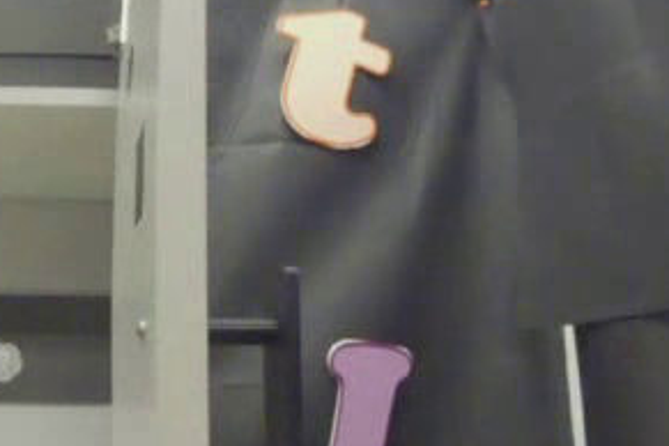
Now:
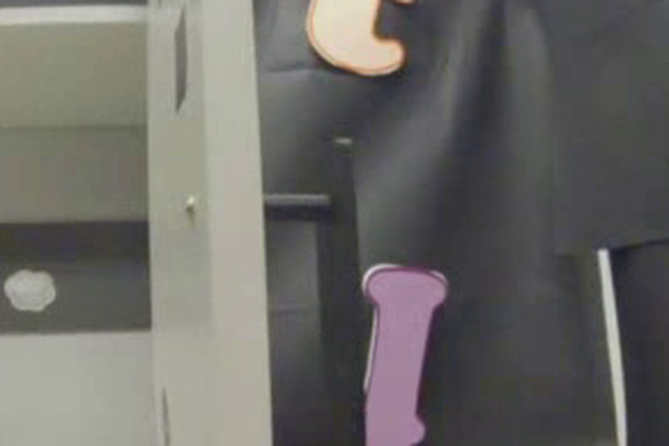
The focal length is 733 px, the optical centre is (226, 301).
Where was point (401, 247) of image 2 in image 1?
[366, 322]
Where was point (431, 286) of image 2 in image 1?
[396, 360]
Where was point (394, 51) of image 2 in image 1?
[366, 125]
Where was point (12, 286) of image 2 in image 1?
out of view
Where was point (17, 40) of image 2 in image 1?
out of view
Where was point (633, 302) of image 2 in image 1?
[596, 377]
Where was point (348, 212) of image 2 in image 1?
[292, 325]
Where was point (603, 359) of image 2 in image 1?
[566, 428]
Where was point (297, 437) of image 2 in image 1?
out of view
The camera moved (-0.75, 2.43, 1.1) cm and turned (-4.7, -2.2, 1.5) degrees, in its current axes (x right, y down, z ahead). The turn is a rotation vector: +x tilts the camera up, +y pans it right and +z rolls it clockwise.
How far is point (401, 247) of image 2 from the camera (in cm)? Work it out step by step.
Same point in image 1: (366, 322)
Lens distortion: too large to triangulate
Depth by eye ≈ 104.9 cm
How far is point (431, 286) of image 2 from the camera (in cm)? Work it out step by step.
Same point in image 1: (396, 360)
Lens distortion: too large to triangulate
Depth by eye ≈ 105.8 cm
